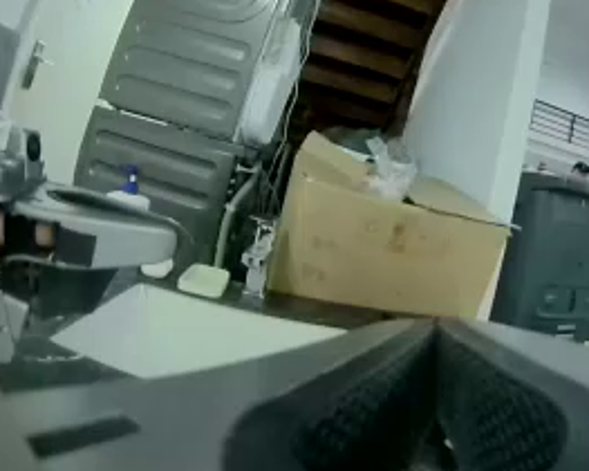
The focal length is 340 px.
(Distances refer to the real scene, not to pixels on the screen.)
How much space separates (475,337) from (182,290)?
0.680 meters

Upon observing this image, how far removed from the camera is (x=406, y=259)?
0.759 m

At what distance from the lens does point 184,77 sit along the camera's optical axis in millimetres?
993

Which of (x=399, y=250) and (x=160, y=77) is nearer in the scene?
(x=399, y=250)

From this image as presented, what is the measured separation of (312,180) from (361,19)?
5.647 feet

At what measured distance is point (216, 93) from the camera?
99.6 centimetres

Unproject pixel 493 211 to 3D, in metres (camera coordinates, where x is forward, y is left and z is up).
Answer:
(0.925, -0.606, 0.052)

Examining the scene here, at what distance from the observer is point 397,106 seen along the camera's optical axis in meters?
2.404

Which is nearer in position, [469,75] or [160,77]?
[160,77]

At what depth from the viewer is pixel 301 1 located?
1087mm

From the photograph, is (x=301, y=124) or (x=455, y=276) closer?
(x=455, y=276)

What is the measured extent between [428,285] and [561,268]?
27.97 inches

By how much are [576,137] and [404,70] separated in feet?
9.390

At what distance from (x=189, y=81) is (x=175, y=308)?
670mm

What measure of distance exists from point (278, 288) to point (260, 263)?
148mm

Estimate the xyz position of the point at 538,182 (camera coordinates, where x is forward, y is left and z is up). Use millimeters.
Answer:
(1008, -880, 161)

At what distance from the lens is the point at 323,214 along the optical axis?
2.499 ft

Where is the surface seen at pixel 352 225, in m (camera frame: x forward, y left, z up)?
(0.755, -0.126, 0.020)

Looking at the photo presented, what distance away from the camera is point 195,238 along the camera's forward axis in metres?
1.080

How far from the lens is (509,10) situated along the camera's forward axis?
36.31 inches

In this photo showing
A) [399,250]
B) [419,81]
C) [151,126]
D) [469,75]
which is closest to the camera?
[399,250]

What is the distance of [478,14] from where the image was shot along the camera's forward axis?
1.286 meters

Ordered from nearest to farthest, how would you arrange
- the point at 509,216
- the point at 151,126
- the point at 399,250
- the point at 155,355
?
the point at 155,355 < the point at 399,250 < the point at 509,216 < the point at 151,126
